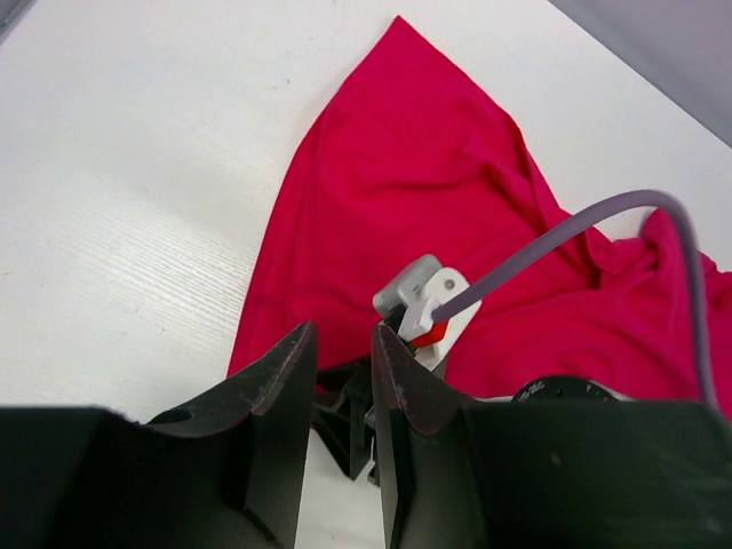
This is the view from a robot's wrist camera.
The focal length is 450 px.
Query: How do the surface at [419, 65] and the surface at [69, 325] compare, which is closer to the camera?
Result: surface at [69, 325]
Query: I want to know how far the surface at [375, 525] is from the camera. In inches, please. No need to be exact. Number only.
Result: 15
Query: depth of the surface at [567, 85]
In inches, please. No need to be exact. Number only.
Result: 22
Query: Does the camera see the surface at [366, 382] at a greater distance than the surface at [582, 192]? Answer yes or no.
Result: No
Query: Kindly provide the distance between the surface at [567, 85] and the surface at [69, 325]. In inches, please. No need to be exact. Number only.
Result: 23
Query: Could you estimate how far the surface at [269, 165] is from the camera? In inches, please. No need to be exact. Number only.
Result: 16
